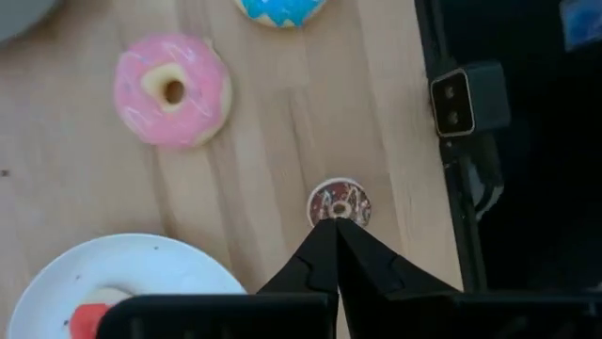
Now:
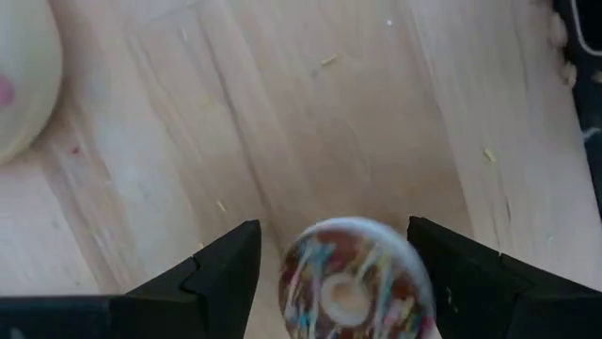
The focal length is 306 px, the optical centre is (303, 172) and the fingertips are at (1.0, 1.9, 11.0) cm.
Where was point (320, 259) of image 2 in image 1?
[330, 196]
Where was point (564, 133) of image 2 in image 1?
[436, 165]
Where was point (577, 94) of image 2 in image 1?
[441, 148]
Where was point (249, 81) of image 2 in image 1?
[306, 128]
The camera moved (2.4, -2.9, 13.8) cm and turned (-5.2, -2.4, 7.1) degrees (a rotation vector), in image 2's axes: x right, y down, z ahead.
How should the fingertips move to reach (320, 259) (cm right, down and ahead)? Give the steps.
Same point in image 1: (330, 196)
Lens distortion: small
Corrected for the turn = (330, 196) rotated by (5.2, 2.4, -7.1) degrees = (344, 164)
Shift in y = 164 - 259 = -95 px
Pixels from centre = 164 - 172 = -8 px
Depth = (focal length × move down - pixels from centre × move ahead) / shift = (306 × (-2.9) - (-8) × 13.8) / (-95) = (-887.4 - (-110.4)) / (-95) = -777 / (-95) = 8.2 cm
Right of the camera = (x - centre x) × depth / focal length = (320 - 303) × 8.2 / 306 = 0.5 cm
Down from the camera = (y - centre y) × depth / focal length = (259 - 172) × 8.2 / 306 = 2.3 cm
From the fingertips = (right, down, depth) - fingertips = (0.5, 2.3, 8.2) - (1.0, 1.9, 11.0) = (-0.5, 0.4, -2.8) cm
Is that point where the fingertips would close? maybe
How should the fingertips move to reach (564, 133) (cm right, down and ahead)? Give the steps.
Same point in image 1: (436, 165)
Lens distortion: small
Corrected for the turn = (436, 165) rotated by (5.2, 2.4, -7.1) degrees = (449, 119)
Shift in x = 449 - 564 = -115 px
Pixels from centre = 449 - 303 = 146 px
Depth = (focal length × move right - pixels from centre × move ahead) / shift = (306 × 2.4 - 146 × 13.8) / (-115) = (734.4 - 2014.8) / (-115) = -1280.4 / (-115) = 11.1 cm
Right of the camera ≈ 9.6 cm
Down from the camera ≈ -1.5 cm
From the fingertips = (right, down, depth) - fingertips = (9.6, -1.5, 11.1) - (1.0, 1.9, 11.0) = (8.6, -3.4, 0.1) cm
Is that point where the fingertips would close? no
